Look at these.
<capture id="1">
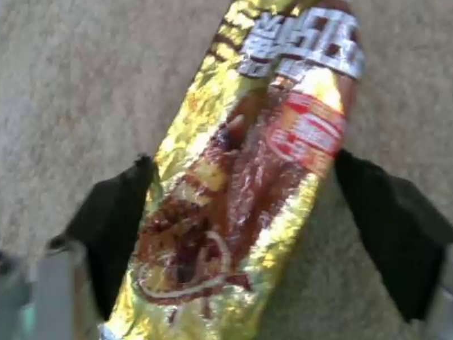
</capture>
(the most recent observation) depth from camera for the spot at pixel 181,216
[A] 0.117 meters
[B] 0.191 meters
A

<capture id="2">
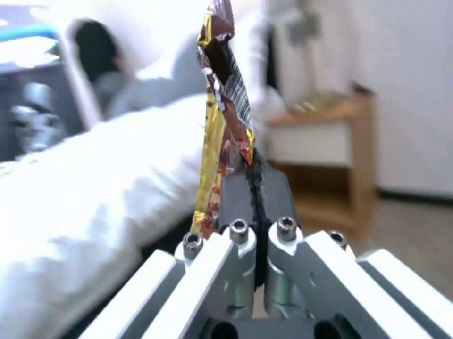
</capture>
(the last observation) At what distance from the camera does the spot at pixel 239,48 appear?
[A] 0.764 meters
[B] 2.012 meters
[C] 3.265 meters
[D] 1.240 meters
D

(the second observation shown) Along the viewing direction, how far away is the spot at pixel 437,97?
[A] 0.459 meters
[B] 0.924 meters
B

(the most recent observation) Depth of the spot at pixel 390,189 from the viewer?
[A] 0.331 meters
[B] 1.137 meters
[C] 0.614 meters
B

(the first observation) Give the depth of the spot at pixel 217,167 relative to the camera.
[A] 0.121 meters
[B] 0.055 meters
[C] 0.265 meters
A

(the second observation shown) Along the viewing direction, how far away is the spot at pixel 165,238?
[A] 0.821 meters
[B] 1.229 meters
A

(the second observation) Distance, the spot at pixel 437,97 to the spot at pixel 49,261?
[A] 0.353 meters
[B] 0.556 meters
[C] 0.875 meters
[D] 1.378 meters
D

